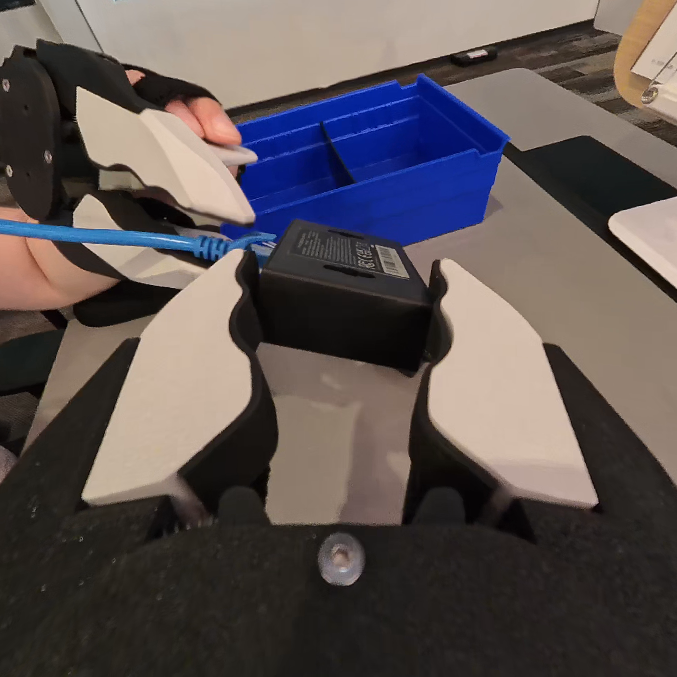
the point at (567, 109) further from lens than the point at (660, 346)
Yes or no? -> yes
the point at (402, 455) further from lens than the point at (52, 30)
Yes or no? -> no
the point at (321, 175) further from lens than the point at (547, 175)
Yes or no? -> yes
Is the point at (383, 337) less than 0.05 m from the camera? Yes or no? -> no
